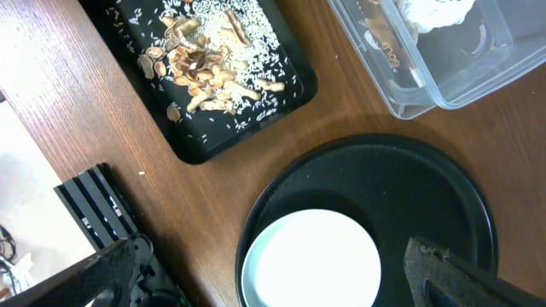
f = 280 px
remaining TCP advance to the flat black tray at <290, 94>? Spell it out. Eleven inches
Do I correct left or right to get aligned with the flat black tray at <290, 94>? Right
